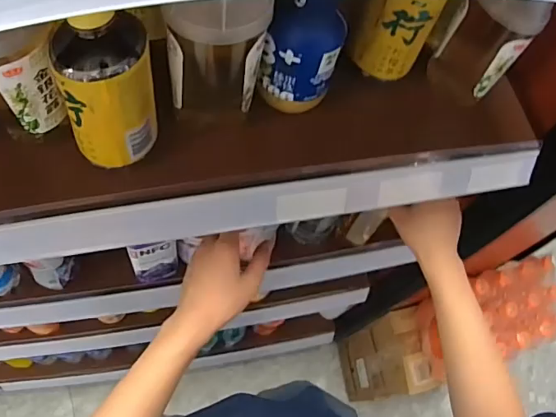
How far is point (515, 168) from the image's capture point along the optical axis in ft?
1.617

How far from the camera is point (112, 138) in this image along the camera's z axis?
355 mm

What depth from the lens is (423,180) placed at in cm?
46.4

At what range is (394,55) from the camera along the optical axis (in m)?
0.434

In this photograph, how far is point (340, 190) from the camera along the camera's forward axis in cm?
45.2

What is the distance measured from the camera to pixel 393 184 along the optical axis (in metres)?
0.460

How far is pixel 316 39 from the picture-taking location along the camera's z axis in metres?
0.369

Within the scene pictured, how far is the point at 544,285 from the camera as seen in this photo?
0.921 metres

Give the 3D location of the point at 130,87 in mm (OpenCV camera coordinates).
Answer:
(-95, -80, 313)

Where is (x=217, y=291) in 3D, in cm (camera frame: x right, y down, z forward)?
(-5.5, 7.7, 46.0)

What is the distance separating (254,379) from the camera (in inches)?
57.49
